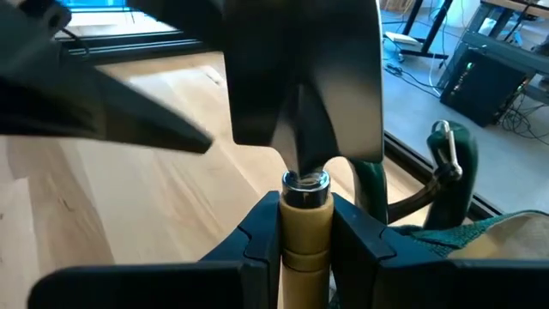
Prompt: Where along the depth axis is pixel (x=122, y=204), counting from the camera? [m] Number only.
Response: 0.250

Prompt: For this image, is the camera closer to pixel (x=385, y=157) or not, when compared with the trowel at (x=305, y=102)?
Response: Nope.

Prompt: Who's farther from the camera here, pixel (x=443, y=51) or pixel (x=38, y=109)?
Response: pixel (x=443, y=51)

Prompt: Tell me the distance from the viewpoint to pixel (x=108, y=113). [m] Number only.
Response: 0.086

